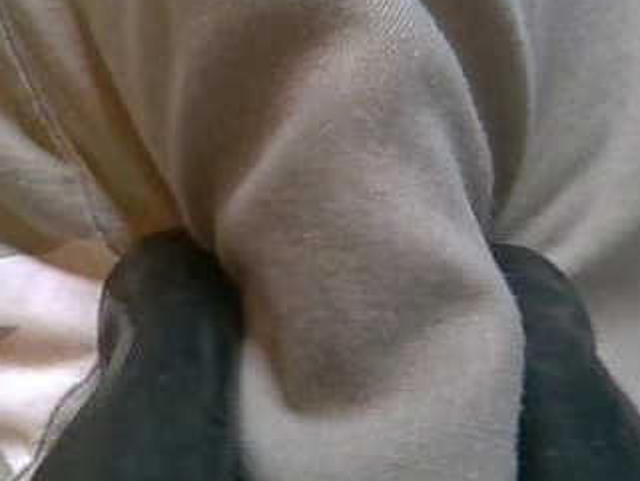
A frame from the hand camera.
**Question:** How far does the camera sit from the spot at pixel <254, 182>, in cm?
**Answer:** The spot at pixel <254, 182> sits about 6.9 cm away.

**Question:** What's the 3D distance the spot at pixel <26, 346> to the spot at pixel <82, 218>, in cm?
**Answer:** About 2.1 cm, straight-line.

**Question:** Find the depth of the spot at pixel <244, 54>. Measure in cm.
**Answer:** Approximately 6.7 cm.

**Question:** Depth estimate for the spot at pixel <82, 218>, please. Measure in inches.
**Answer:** I'd estimate 4.1 in.

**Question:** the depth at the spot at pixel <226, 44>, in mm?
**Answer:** Roughly 67 mm from the viewpoint.

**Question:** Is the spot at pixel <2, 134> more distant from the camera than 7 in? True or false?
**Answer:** False.

